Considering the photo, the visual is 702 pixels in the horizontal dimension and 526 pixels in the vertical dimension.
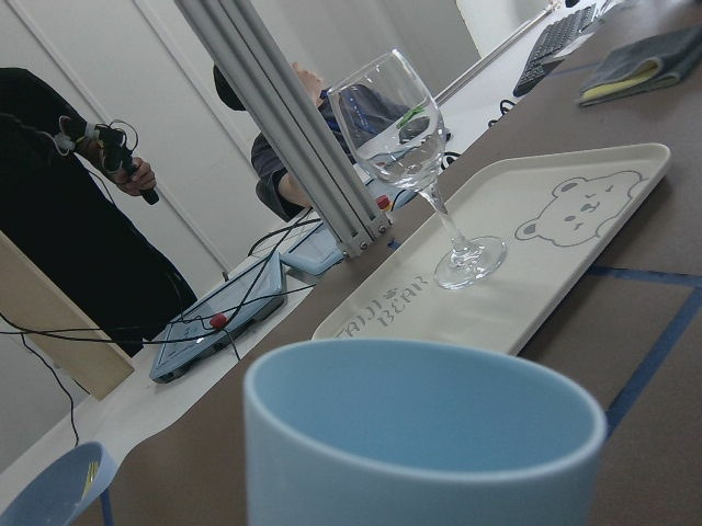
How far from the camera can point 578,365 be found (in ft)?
1.02

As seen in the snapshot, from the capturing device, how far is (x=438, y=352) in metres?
0.17

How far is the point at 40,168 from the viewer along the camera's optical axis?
100.0cm

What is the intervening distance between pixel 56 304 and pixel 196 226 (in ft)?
4.89

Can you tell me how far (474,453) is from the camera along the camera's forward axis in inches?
6.09

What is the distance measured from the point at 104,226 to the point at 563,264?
1.29m

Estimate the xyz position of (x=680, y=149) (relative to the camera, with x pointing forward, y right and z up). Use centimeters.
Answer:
(43.1, 27.9, 9.9)

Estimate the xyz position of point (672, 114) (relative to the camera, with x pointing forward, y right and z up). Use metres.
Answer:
(0.483, 0.305, 0.144)

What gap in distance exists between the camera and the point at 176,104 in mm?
2353

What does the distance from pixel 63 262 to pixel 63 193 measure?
0.620 feet

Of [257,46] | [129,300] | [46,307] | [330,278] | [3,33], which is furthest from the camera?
[3,33]

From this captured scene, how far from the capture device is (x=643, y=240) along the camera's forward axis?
0.37 meters

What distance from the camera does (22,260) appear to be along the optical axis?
0.98 metres

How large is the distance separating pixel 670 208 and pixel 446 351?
1.001 ft

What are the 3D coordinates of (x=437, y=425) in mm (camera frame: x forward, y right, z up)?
(160, 27, -50)

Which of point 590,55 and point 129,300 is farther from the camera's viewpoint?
point 129,300

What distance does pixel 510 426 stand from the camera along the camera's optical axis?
15.2cm

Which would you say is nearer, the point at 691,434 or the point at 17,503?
the point at 691,434

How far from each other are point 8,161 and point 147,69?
1.51 m

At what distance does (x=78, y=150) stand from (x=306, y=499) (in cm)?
121.8

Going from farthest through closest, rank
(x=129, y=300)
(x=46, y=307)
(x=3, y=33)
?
(x=3, y=33)
(x=129, y=300)
(x=46, y=307)

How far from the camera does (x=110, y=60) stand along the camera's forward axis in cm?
220.9

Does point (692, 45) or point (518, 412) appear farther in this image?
point (692, 45)
